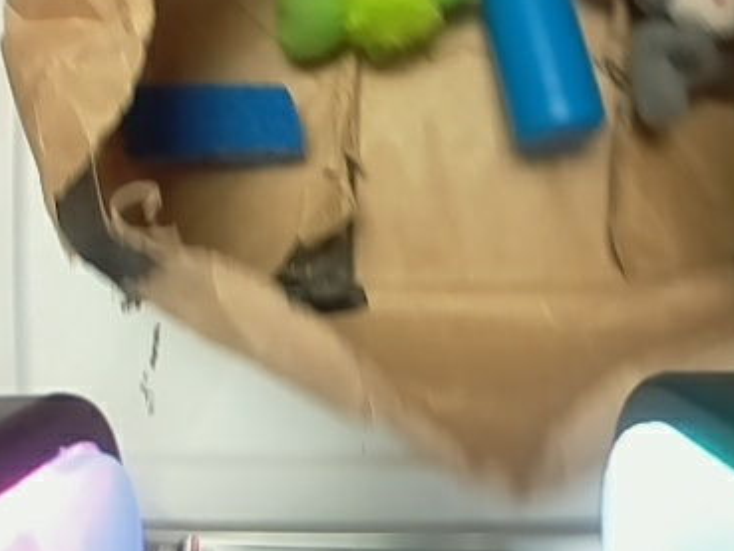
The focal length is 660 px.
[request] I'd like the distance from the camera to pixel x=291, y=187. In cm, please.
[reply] 25.5
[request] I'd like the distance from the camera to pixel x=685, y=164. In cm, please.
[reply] 25.5
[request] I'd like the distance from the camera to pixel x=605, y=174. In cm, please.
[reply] 25.6
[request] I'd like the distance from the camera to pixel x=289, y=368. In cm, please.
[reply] 14.6
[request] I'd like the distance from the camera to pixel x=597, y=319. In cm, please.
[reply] 25.1
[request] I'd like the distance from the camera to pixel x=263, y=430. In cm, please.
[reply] 27.2
